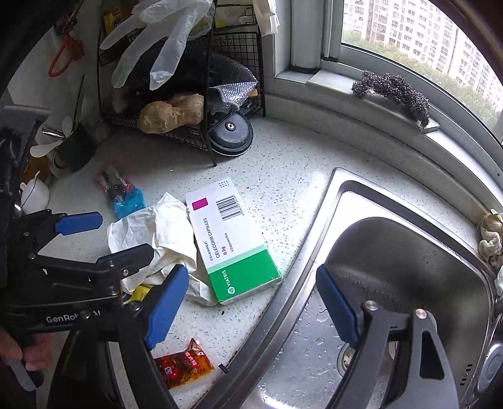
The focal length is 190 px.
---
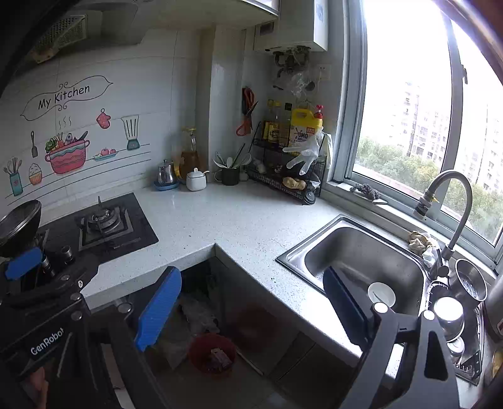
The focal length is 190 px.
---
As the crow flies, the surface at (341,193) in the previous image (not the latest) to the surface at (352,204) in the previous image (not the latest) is 0.022 metres.
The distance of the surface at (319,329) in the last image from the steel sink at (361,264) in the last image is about 0.449 metres.
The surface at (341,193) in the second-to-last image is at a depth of 0.237 metres.
